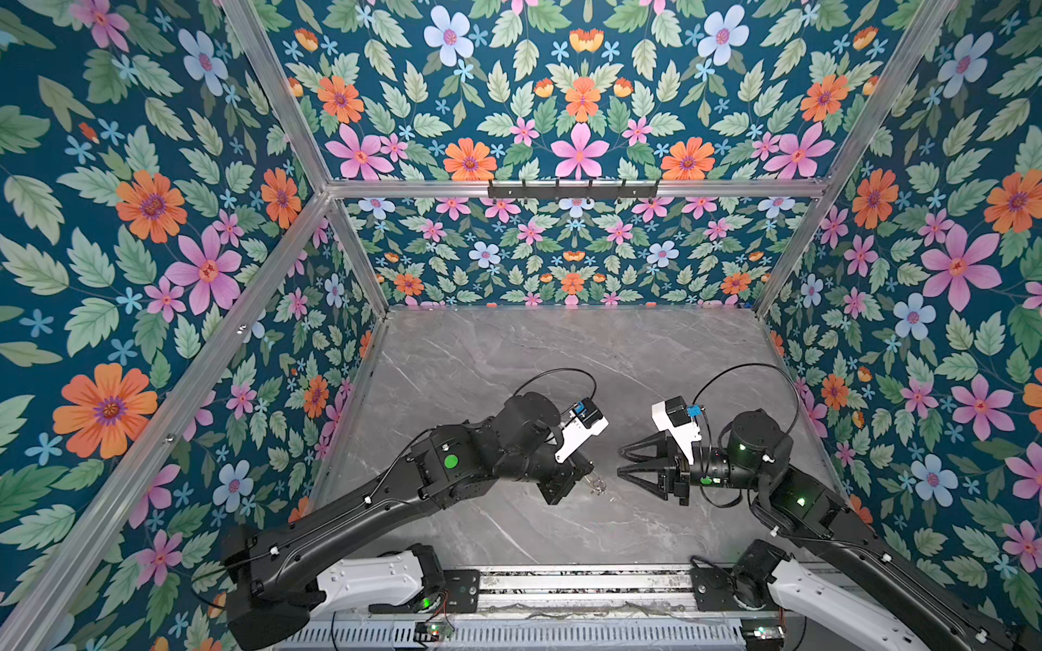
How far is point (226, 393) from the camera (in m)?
0.699
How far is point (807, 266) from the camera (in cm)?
105.9
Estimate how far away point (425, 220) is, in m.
1.031
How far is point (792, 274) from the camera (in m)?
1.126
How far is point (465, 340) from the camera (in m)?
1.159
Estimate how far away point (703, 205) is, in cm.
100.7
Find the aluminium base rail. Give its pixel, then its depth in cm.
(648, 588), 76.8 cm
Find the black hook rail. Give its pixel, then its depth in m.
(590, 191), 0.933 m
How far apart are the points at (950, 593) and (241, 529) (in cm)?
76.9
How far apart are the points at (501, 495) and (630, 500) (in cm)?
28.5
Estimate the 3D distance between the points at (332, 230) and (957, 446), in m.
1.376
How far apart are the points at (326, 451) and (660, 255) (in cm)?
102.1
